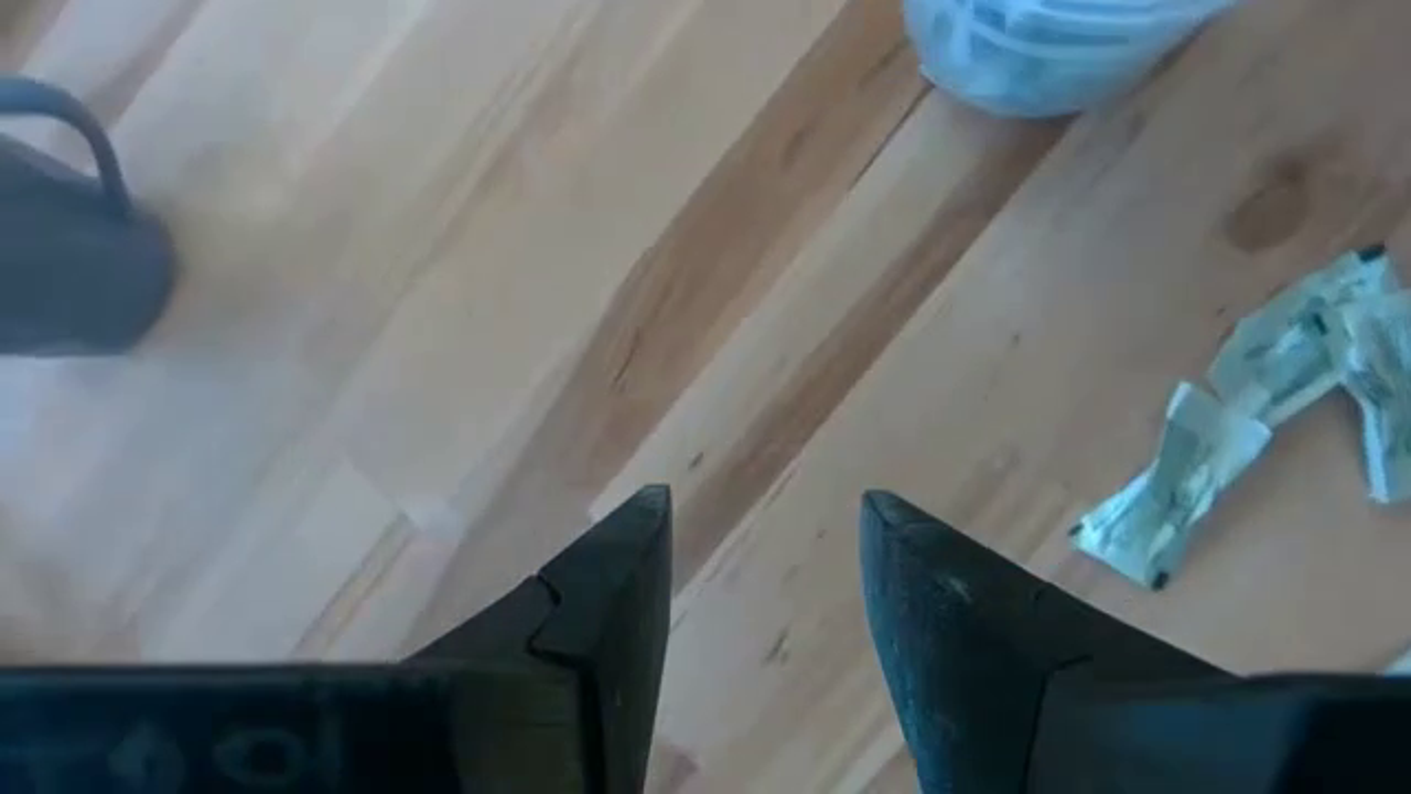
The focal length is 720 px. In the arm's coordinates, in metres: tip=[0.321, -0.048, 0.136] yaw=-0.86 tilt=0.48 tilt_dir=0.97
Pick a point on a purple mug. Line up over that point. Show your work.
Purple mug: pixel (65, 221)
Going straight down, the gripper lands at: (796, 505)
Error right in the picture ~ -0.252 m
Error up in the picture ~ 0.100 m
Picture right, in the arm's axes = (cos(yaw), sin(yaw)) = (cos(-0.86), sin(-0.86)) = (0.652, -0.758)
Picture up, in the arm's axes = (-sin(yaw), cos(yaw)) = (0.758, 0.652)
Move = error right * picture right + error up * picture up = -0.252 * (0.652, -0.758) + 0.100 * (0.758, 0.652) = (-0.089, 0.256) m
Goal = tip + move = (0.321, -0.048) + (-0.089, 0.256) = (0.232, 0.208) m
Length of the move = sqrt((-0.089)**2 + 0.256**2) = 0.271 m
Lined up already (within 0.02 m)? 0.271 >= 0.02, so no
